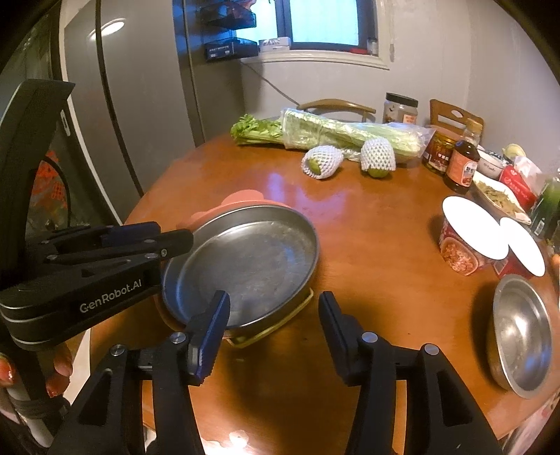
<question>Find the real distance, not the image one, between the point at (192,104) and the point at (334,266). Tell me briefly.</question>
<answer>Close to 34.0 inches.</answer>
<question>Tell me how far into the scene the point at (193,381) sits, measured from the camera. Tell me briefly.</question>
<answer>That's 2.4 inches.</answer>
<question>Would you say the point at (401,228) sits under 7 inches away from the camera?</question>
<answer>no</answer>
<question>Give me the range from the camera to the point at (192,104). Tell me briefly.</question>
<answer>The point at (192,104) sits about 27.9 inches away.</answer>
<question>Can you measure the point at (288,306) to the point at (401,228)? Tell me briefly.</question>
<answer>About 8.0 inches, straight-line.</answer>
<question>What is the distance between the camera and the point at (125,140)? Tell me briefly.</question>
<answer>Depth: 32.2 inches.</answer>
